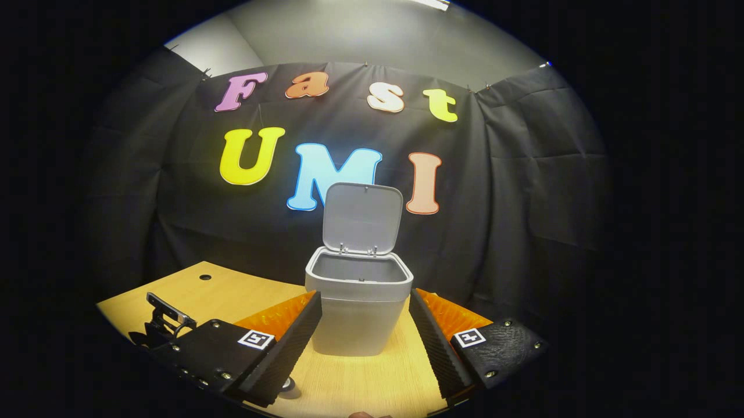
**Question:** will need to grip the lid at <362, 211>, how wide is it
[mm]
**Answer:** 200 mm

**Question:** Where along the depth axis is the lid at <362, 211>, counting from the camera (mm)?
**Answer:** 468 mm

